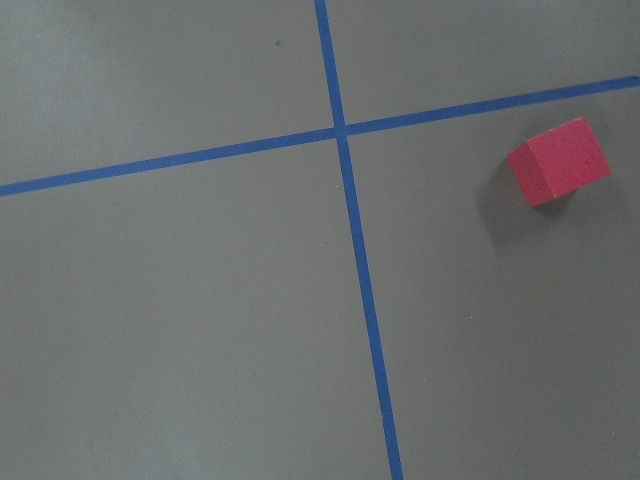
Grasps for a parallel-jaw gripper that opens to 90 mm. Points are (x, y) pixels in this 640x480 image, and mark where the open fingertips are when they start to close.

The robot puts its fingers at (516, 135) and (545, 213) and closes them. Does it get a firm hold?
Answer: Yes

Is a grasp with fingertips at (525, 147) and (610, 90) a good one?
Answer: No

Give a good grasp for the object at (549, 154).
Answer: [[531, 118], [580, 208]]

